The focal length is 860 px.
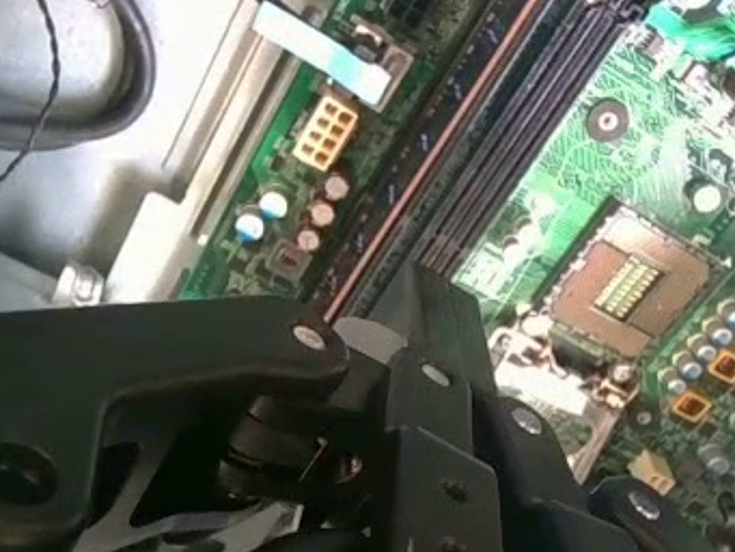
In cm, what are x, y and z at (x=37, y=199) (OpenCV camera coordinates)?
(-10.1, -2.3, 26.6)

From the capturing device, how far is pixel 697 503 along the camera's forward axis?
0.306 metres

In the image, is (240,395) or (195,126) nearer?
(240,395)

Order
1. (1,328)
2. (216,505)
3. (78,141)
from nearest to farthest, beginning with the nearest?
(1,328), (216,505), (78,141)

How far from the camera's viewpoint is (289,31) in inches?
8.44

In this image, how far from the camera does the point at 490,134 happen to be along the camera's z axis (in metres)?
0.236

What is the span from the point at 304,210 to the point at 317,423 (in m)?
0.140

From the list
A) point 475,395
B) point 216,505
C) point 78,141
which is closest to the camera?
point 216,505

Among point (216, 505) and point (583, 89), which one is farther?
point (583, 89)

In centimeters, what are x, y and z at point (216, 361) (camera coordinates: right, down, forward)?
(-1.7, 1.0, 9.7)

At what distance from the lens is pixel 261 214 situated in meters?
0.248

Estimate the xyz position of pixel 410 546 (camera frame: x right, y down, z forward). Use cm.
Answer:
(0.4, 2.5, 7.7)

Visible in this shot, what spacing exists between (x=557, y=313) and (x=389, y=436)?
175mm

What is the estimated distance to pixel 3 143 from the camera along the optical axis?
24.5cm

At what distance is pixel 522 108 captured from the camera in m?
0.233

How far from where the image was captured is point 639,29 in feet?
0.748

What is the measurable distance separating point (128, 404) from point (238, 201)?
17.0 centimetres

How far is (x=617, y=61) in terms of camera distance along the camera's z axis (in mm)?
232

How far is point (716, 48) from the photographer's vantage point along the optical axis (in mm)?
231

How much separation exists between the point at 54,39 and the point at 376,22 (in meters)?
0.084

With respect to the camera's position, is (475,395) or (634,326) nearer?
(475,395)

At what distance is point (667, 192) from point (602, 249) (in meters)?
0.025

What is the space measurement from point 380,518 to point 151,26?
7.66 inches
